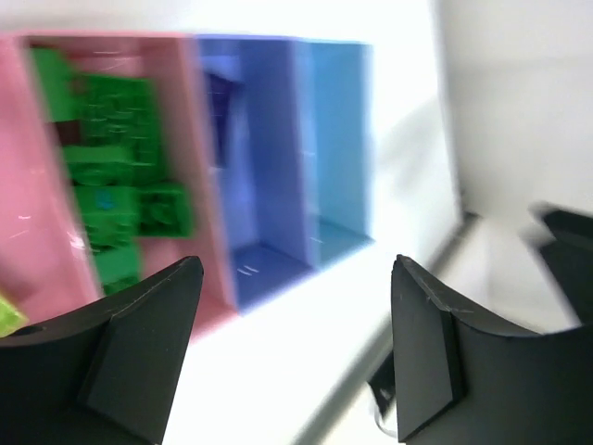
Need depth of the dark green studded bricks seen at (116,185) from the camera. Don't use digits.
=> two hundred five millimetres
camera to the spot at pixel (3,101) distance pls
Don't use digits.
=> one hundred ninety millimetres
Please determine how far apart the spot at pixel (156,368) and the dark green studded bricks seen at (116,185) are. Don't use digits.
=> one hundred thirty-eight millimetres
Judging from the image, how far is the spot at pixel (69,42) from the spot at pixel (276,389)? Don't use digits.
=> three hundred fifty-nine millimetres
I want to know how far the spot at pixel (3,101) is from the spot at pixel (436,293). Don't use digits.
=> two hundred twenty-nine millimetres
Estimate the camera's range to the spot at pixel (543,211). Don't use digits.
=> three hundred four millimetres
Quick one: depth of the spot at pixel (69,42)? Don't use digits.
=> one hundred sixty-two millimetres
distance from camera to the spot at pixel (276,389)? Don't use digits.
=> three hundred ninety-five millimetres
